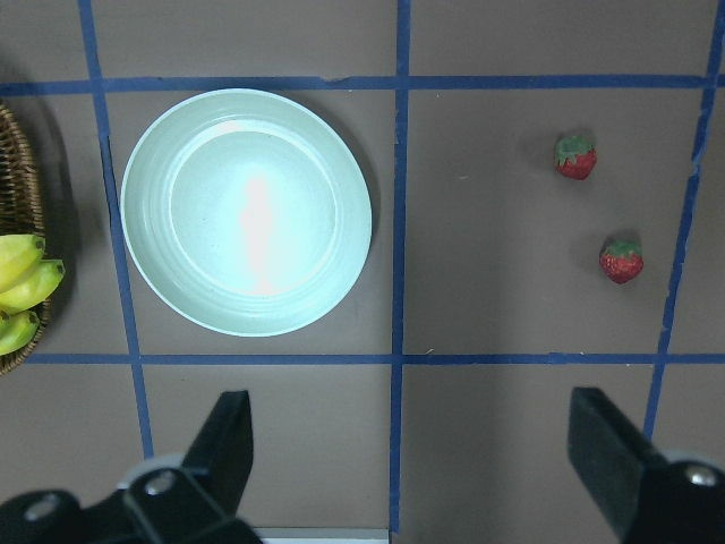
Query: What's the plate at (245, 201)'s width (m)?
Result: 0.196
